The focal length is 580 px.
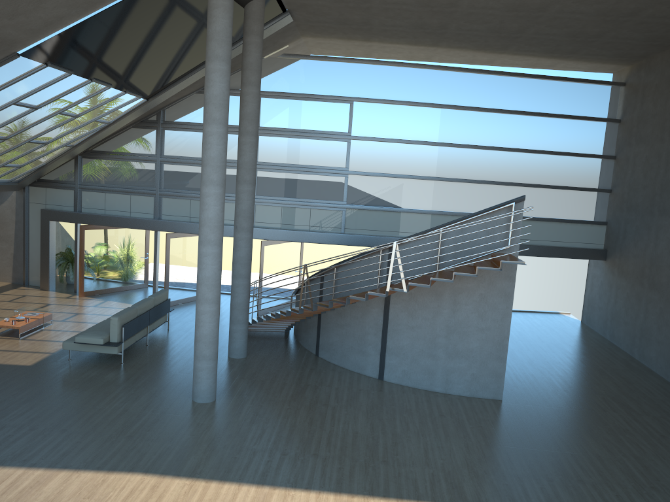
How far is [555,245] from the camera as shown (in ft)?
51.9

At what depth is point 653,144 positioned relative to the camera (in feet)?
44.3

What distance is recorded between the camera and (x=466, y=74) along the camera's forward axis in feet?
49.1

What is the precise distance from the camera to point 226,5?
8.53 meters

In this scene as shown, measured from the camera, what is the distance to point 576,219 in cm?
1582

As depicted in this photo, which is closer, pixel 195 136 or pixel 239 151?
pixel 239 151

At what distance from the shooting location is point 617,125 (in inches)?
614

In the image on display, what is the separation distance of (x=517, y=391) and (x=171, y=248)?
928 cm

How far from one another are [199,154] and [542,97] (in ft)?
30.0

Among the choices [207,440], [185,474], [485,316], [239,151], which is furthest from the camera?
[239,151]

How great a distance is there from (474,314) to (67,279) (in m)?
12.6

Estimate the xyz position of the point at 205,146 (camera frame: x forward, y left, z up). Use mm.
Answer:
(8786, 1957, 1590)

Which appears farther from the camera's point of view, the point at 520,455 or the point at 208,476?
the point at 520,455

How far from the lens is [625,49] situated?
13457 millimetres

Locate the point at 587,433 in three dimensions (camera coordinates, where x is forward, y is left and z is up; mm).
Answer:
(9160, -3992, -2877)

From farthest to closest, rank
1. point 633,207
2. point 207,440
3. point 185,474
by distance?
point 633,207 > point 207,440 > point 185,474

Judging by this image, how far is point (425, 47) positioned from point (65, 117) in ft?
28.4

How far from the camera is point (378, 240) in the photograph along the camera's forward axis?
15.0 metres

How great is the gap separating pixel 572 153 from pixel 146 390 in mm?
12148

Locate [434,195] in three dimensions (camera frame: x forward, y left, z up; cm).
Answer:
(1529, -263, 146)

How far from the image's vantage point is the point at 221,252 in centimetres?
911

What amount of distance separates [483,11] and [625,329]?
27.5ft

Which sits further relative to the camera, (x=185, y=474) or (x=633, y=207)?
(x=633, y=207)
